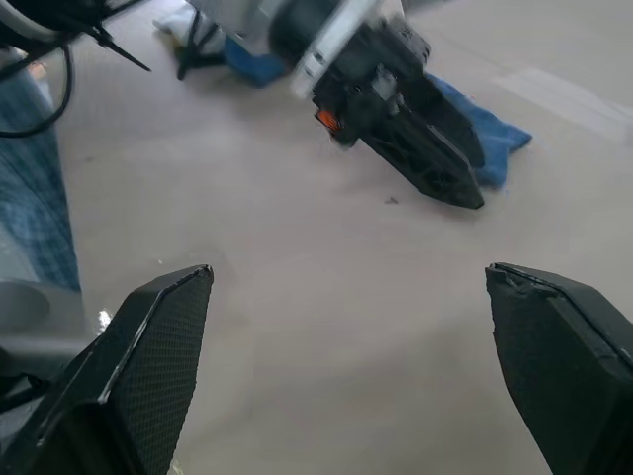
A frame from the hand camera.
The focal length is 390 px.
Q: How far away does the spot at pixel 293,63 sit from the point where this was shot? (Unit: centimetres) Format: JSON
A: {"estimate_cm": 20.2}
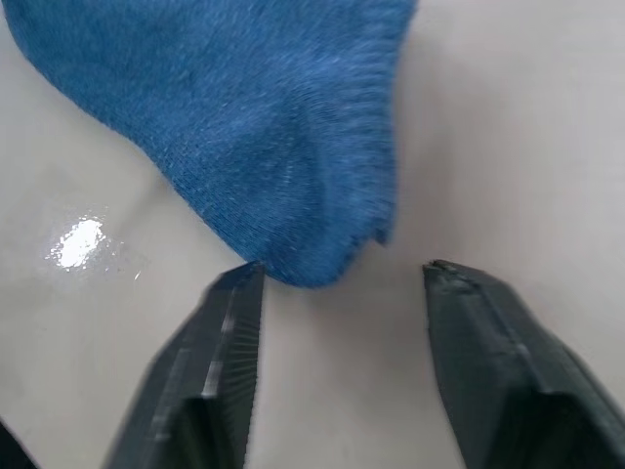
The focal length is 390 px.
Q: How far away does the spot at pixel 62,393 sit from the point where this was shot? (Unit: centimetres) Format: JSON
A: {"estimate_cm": 12.0}
